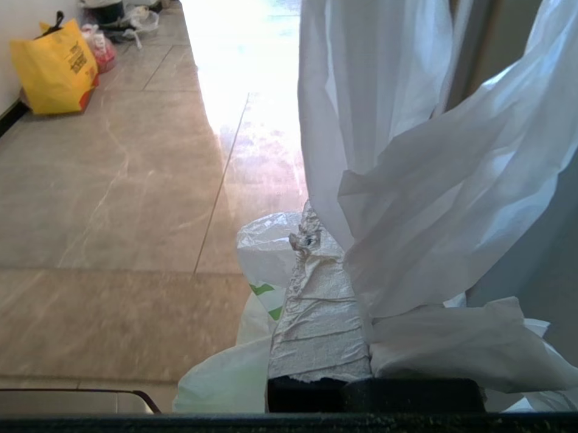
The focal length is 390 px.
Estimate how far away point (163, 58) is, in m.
1.709
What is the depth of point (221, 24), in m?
1.957
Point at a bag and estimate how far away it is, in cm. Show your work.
Position in the image: (54, 61)
Opposite edges: (21, 81), (92, 55)
Size in pixels = √((92 − 21)² + (81 − 55)²) = 76 px
Physical size ≈ 26.1 cm
Depth = focal length × physical size / size in pixels = 390 × 26.1 / 76 = 133.9 cm
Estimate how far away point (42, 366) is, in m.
0.764
